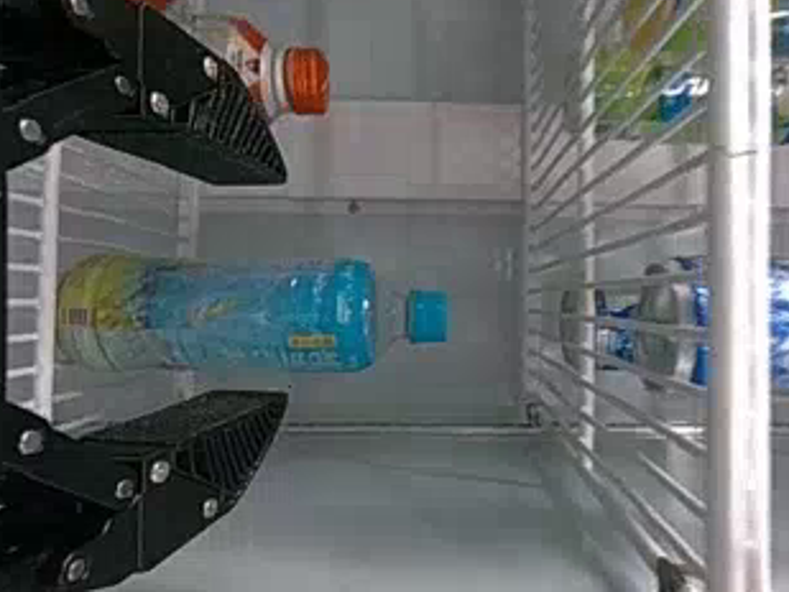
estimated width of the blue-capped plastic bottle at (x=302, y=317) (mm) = 56
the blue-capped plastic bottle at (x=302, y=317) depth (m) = 0.290
